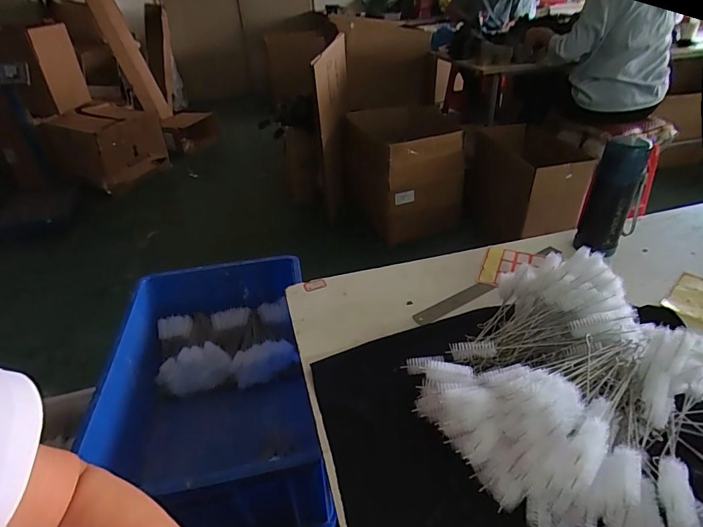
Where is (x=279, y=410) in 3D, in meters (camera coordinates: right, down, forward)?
(-0.165, 0.339, 0.965)

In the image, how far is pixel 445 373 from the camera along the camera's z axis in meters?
0.449

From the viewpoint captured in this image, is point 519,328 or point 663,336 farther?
point 519,328

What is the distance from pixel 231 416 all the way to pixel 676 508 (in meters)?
0.875

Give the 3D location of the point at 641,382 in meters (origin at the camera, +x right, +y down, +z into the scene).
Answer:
(0.308, 0.126, 0.446)

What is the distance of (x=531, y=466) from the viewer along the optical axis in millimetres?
359

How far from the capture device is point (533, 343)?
1.671 ft

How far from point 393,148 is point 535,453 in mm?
1550

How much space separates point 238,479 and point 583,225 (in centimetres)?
73.6

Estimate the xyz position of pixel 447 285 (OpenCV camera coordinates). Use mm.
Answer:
(161, 36, 701)

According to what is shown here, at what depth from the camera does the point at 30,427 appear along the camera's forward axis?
0.249 metres

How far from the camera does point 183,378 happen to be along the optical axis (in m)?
1.013

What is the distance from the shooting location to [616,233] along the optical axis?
731 millimetres

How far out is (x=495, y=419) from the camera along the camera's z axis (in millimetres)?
402

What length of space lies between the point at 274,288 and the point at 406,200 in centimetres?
95.8

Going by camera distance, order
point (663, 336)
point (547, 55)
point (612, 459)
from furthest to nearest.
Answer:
1. point (547, 55)
2. point (663, 336)
3. point (612, 459)

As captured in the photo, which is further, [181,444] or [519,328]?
[181,444]

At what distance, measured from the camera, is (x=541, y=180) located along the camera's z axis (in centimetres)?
172.9

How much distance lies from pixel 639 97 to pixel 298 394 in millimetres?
1842

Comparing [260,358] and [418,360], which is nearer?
[418,360]

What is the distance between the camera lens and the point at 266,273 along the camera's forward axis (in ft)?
3.792

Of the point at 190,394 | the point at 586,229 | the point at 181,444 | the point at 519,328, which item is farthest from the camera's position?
the point at 190,394

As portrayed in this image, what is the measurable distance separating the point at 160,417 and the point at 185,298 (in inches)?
11.88
